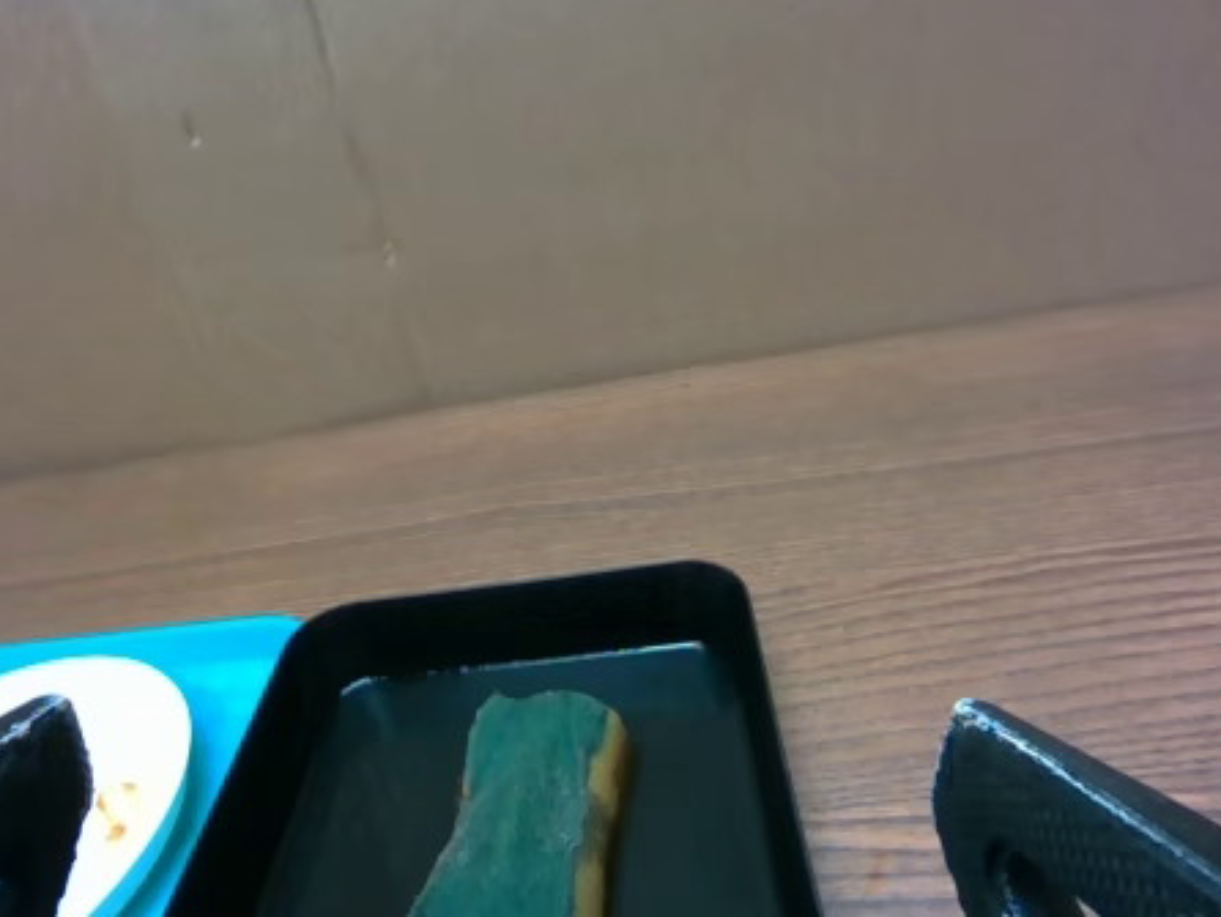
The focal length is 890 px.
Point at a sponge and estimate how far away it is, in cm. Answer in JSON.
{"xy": [548, 743], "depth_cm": 30.0}
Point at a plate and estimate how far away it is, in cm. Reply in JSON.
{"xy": [127, 702], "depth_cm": 38.9}
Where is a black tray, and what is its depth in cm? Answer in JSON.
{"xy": [329, 822], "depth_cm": 32.1}
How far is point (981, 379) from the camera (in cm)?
52.2
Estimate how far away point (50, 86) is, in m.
0.568
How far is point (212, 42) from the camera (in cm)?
54.7
